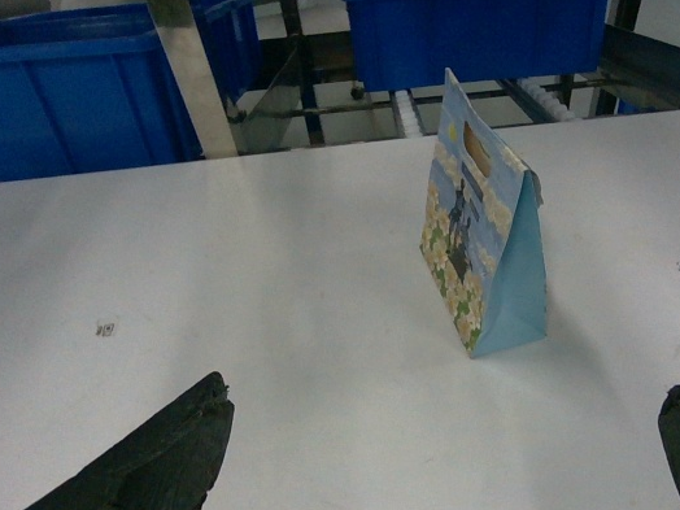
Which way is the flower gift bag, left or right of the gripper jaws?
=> Right.
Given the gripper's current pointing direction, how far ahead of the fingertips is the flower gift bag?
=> 20.6 centimeters.
